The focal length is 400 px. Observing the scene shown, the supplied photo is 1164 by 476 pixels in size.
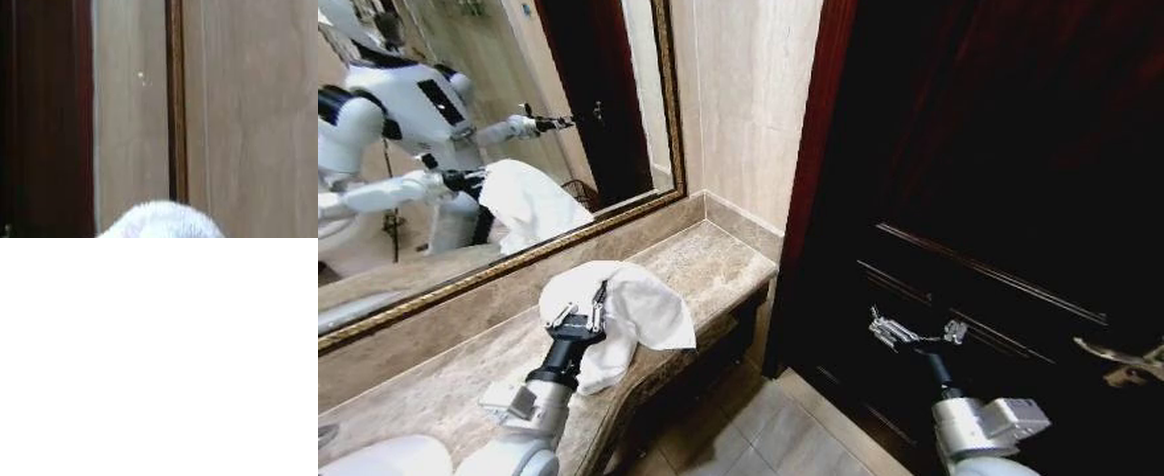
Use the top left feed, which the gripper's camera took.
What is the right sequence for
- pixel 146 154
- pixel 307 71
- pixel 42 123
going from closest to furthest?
pixel 307 71, pixel 146 154, pixel 42 123

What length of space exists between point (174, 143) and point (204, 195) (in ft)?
0.465

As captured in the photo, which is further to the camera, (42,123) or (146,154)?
(42,123)

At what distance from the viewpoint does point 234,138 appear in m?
0.784

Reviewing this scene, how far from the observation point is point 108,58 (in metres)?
1.044

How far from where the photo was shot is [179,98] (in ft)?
2.389

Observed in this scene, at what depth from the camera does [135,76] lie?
980mm

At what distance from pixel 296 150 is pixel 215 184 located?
172 mm

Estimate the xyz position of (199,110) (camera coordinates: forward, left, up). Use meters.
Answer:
(0.835, -0.084, 0.013)

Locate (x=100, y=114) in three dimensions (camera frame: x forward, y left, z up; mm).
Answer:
(1036, 155, 9)

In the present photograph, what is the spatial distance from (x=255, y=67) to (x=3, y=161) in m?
1.100

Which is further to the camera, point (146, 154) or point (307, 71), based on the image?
point (146, 154)

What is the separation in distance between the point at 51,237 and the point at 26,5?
2.177ft

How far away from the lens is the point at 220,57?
0.825 m

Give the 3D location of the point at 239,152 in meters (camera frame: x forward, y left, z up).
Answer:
(0.772, -0.157, -0.050)

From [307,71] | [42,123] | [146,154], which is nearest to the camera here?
[307,71]

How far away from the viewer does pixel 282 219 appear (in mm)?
700

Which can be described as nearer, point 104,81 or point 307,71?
point 307,71

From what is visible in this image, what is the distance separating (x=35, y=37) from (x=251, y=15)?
911 millimetres

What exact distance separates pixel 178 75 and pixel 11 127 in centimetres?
98.5

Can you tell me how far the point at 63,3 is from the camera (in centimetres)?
134.3

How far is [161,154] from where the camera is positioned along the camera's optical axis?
35.90 inches

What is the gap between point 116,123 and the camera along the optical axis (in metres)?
1.003
